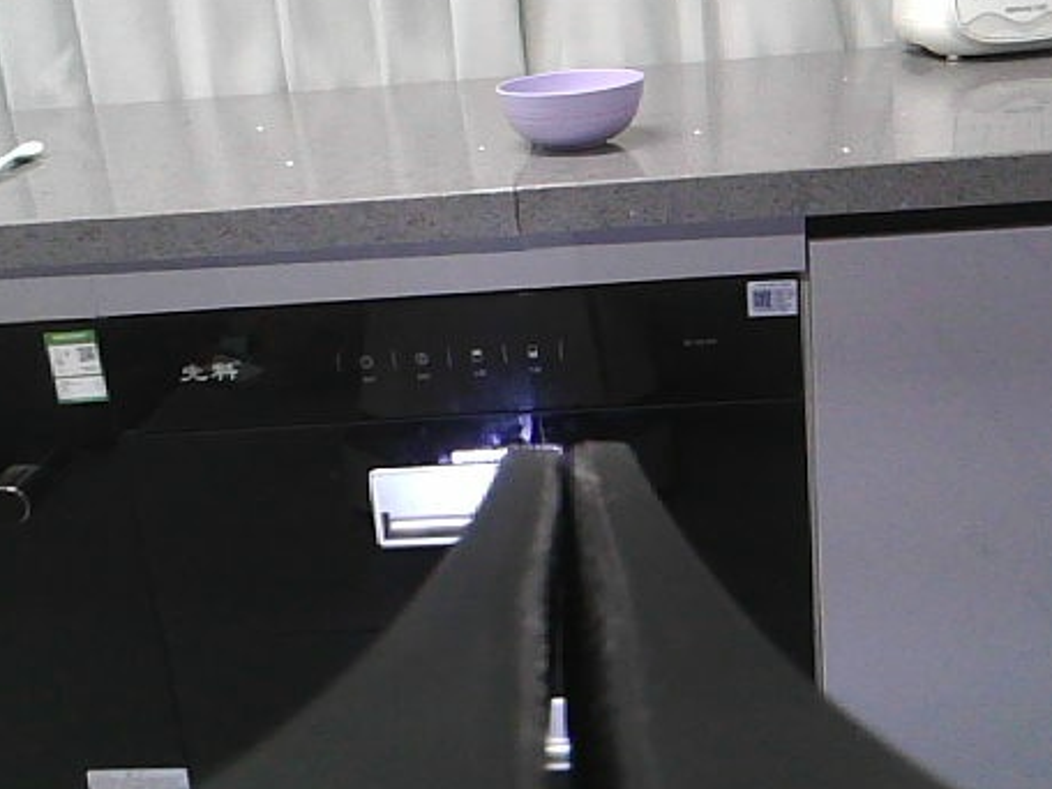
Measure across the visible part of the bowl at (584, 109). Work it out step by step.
Real size ≈ 11.4 cm
Edge pixels: (504, 109), (635, 109)
Size in the image = 635 - 504 = 131 px
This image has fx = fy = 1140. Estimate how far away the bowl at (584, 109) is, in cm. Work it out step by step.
Distance from the camera = focal length * real size / size in the image = 1140 * 11.4 / 131 = 99.2 cm
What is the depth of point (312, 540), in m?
1.015
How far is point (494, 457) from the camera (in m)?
0.980
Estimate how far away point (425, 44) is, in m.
1.518
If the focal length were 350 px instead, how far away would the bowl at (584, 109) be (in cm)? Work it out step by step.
Distance from the camera = focal length * real size / size in the image = 350 * 11.4 / 131 = 30.5 cm
